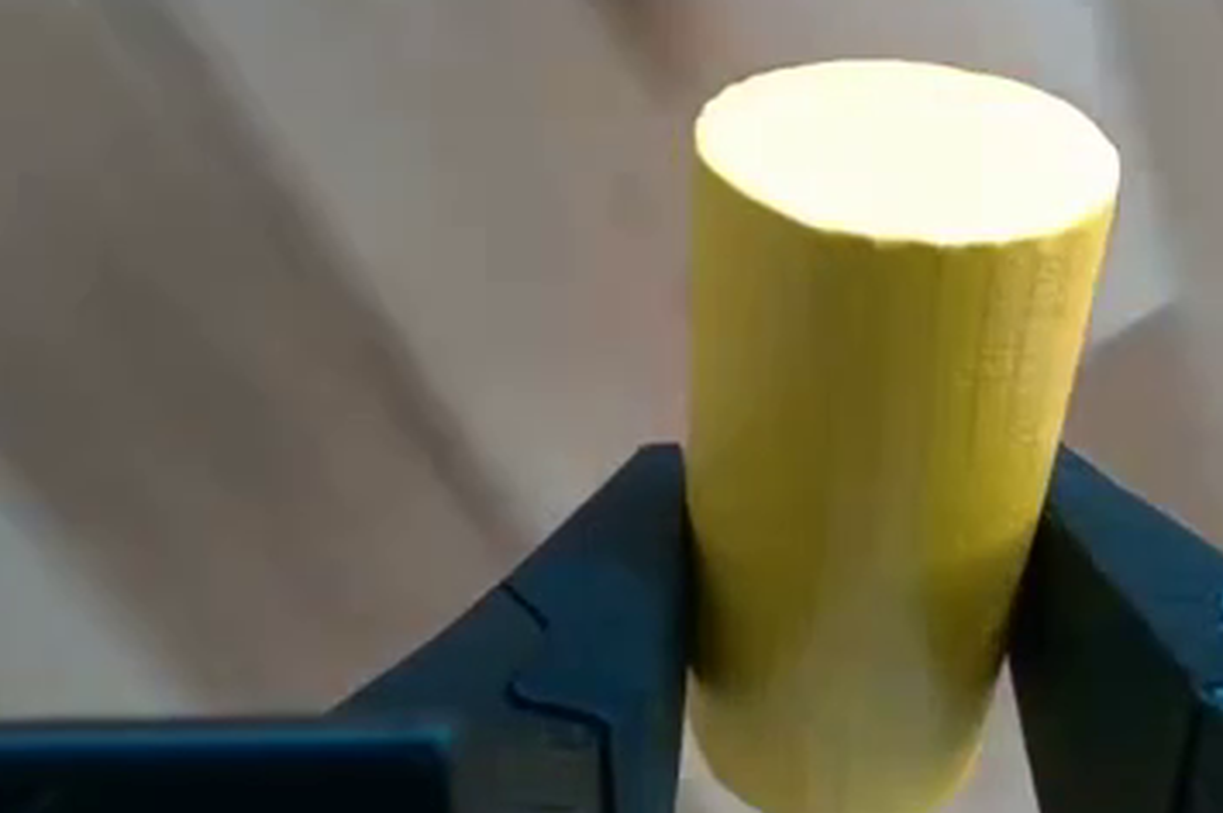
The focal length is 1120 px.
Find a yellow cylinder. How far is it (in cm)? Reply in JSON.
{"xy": [900, 180], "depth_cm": 7.2}
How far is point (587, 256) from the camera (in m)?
0.12
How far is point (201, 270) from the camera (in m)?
0.11
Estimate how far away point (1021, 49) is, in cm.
13.3
